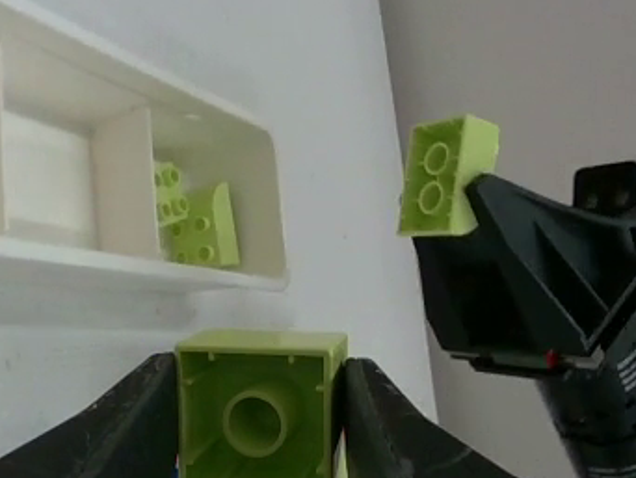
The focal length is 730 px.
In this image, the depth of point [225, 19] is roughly 525 mm.
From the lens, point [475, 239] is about 296 mm away.
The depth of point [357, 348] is 617 mm.
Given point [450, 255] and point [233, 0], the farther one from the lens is point [233, 0].
